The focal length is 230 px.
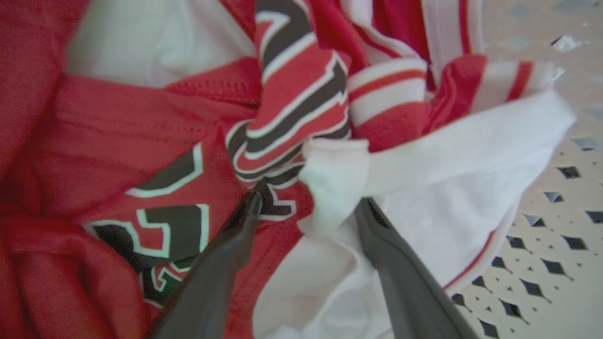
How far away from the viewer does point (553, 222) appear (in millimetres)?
91

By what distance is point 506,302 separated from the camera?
0.312 feet

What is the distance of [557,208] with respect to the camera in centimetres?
9.1

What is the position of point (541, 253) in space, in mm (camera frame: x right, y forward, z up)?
(103, 93, -32)

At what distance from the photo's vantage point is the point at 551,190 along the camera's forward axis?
3.60 inches

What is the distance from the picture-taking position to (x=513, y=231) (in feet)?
0.335

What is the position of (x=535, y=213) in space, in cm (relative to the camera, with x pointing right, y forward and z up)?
(10.2, 9.6, -1.5)

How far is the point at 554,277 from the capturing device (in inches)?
3.48

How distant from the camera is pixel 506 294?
0.316 ft

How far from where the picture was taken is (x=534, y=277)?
9.3cm

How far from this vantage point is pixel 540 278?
91 millimetres
